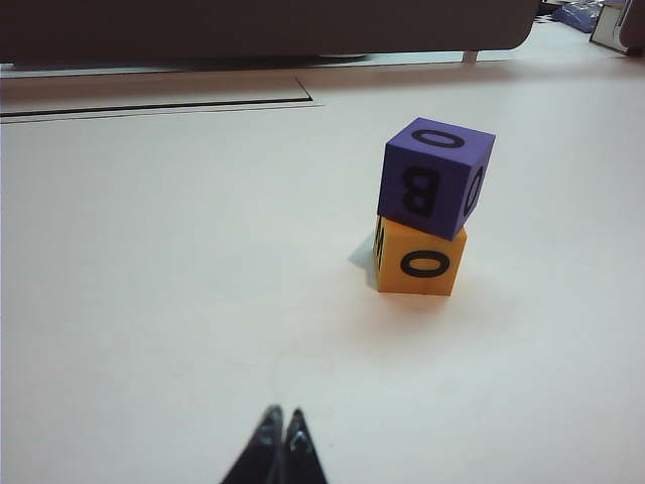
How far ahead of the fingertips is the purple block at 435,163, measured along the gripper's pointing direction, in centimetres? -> Something like 18.3cm.
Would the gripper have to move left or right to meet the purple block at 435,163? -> Hmm, right.
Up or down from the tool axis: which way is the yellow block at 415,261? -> You'd move down.
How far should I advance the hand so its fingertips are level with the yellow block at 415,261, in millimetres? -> Around 187mm forward.
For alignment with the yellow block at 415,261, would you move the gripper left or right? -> right
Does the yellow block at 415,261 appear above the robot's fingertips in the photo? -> Yes.
